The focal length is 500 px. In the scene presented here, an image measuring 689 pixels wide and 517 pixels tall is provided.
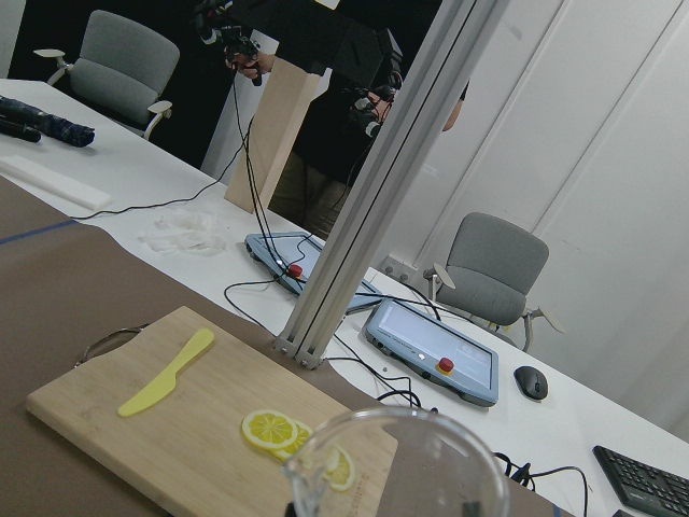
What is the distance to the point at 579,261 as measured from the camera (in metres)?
2.421

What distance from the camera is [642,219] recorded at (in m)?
2.292

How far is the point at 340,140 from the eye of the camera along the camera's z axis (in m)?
1.560

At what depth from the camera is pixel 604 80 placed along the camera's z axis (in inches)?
85.14

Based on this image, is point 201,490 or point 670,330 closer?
point 201,490

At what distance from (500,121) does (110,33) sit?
1887 mm

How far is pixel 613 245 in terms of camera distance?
2358mm

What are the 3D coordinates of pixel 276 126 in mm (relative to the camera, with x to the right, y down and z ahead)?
(-178, -332, 1270)

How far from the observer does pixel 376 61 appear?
1.147m

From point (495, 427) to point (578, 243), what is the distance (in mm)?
1708

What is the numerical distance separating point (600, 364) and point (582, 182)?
950mm

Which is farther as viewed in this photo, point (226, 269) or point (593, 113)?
point (593, 113)

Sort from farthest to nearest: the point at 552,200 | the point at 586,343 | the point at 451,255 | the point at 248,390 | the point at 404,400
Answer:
the point at 586,343 > the point at 552,200 > the point at 451,255 > the point at 404,400 > the point at 248,390

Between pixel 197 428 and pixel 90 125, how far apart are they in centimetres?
119.1

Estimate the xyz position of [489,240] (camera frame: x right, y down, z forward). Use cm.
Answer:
(61.0, -6.8, 211.8)

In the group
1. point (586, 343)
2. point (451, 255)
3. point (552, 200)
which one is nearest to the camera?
point (451, 255)

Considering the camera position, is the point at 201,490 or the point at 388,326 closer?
the point at 201,490

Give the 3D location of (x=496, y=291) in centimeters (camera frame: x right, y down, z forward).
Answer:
(65.1, 14.9, 214.6)

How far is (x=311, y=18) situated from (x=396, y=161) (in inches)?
29.63

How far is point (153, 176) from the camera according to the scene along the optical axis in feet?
4.216

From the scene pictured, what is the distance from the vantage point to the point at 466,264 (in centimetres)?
215.5

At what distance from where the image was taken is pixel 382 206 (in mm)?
591

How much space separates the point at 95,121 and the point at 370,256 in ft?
3.884
